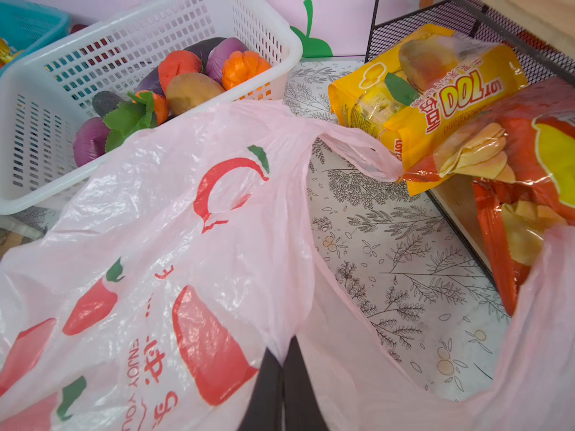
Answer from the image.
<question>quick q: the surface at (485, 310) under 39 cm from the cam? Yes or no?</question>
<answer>yes</answer>
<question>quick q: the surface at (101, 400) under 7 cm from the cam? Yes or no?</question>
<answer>no</answer>
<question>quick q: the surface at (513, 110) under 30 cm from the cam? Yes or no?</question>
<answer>yes</answer>
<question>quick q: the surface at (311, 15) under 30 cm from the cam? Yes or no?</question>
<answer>no</answer>
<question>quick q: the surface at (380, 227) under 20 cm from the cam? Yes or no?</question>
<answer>no</answer>
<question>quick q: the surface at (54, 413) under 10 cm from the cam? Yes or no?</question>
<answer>no</answer>
